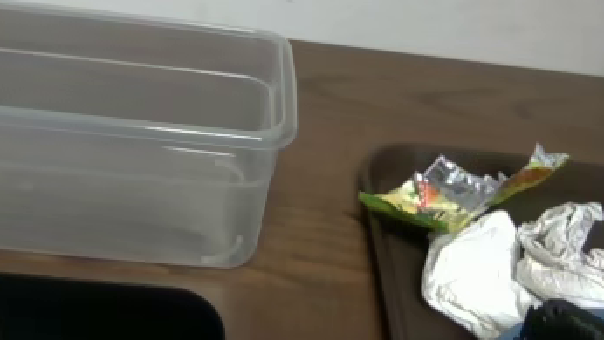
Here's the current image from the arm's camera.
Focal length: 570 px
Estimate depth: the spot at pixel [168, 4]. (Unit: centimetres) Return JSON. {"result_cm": 58}
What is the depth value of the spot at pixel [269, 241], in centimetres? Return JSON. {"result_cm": 35}
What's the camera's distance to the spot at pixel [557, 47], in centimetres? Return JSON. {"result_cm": 63}
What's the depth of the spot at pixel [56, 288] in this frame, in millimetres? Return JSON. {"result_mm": 246}
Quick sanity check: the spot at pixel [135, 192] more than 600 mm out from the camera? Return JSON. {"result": false}
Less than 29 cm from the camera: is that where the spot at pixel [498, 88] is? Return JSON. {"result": false}
